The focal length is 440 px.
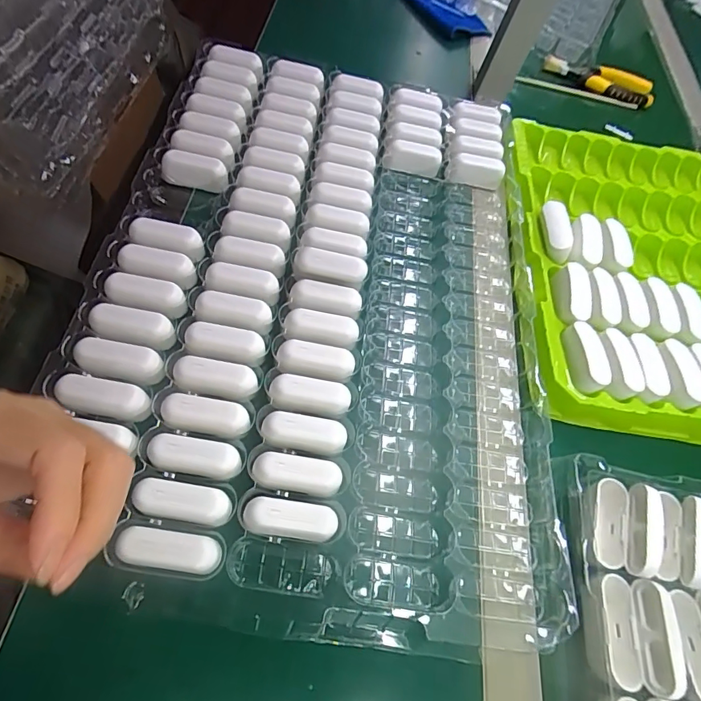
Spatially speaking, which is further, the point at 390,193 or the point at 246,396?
the point at 390,193

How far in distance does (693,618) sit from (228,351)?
0.386 meters

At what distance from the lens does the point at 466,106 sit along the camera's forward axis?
54.2cm

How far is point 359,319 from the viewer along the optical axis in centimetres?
37.9

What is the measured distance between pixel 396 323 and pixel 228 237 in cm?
17.0

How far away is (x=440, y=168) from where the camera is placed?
0.504 m

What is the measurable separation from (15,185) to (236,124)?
528mm

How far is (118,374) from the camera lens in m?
0.311

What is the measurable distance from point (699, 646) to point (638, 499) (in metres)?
0.100

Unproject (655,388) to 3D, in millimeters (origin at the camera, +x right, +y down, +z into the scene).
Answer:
(260, 33, 391)

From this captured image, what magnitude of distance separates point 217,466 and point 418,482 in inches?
6.07

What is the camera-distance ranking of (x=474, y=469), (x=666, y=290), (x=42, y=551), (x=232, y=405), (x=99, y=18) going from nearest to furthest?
(x=42, y=551) < (x=232, y=405) < (x=474, y=469) < (x=666, y=290) < (x=99, y=18)

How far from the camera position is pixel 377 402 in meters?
0.369

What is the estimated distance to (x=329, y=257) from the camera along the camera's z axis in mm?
371

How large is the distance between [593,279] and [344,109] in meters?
0.325

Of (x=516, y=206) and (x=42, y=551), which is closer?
(x=42, y=551)

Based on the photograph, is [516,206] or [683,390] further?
[516,206]

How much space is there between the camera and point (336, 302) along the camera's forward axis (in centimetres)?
37.8

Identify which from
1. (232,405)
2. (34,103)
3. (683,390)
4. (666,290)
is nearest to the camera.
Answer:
(232,405)

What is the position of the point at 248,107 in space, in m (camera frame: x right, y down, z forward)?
(-0.114, -0.268, 0.478)

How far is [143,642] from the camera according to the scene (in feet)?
0.875

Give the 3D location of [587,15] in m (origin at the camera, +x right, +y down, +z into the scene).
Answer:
(0.404, -0.574, 0.781)

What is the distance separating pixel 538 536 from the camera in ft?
1.070
